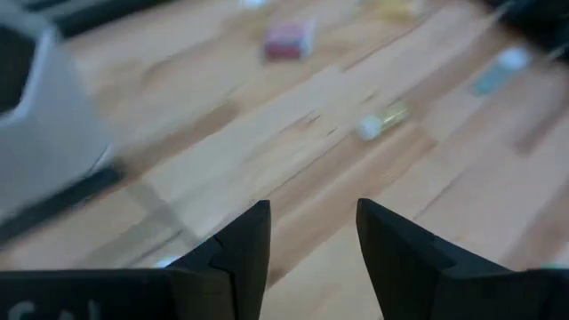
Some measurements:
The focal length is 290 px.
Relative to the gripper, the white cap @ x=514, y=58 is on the right.
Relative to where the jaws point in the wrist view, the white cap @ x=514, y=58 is 57 mm up.
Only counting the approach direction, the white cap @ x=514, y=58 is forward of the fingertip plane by 296 mm.
